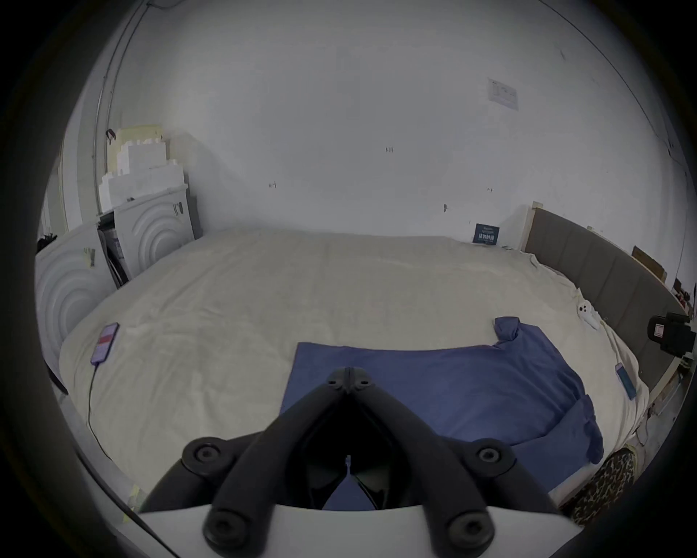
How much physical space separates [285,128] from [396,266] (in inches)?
36.93

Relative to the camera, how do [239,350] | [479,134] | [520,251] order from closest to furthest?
1. [239,350]
2. [479,134]
3. [520,251]

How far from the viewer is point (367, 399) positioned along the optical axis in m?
0.077

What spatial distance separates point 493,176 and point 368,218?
79.0cm

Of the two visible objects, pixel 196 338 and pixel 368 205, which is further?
pixel 368 205

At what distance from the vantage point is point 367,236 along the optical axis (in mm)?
1050

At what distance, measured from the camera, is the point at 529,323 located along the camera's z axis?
1.439 ft

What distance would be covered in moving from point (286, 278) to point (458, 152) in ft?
3.483

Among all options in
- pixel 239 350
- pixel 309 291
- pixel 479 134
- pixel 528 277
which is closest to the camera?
pixel 239 350

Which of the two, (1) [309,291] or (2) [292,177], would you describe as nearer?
(1) [309,291]

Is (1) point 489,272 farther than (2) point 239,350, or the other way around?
(1) point 489,272

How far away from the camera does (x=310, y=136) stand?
35.44 inches

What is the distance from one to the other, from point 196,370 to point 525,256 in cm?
142.4

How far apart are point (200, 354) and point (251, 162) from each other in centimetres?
108.3

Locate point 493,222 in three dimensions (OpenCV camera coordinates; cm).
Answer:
(87.1, -34.7, 101.7)

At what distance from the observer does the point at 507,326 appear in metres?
0.415

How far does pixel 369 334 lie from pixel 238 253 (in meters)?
0.668

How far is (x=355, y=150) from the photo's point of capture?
925 mm

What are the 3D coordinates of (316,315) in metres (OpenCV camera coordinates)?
(-0.079, 0.085, 0.478)

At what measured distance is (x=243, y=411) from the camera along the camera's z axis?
0.859 ft

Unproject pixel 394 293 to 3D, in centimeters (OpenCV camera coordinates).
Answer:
(12.6, 3.9, 57.1)

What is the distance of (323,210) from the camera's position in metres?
1.098

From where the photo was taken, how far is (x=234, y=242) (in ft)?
2.981
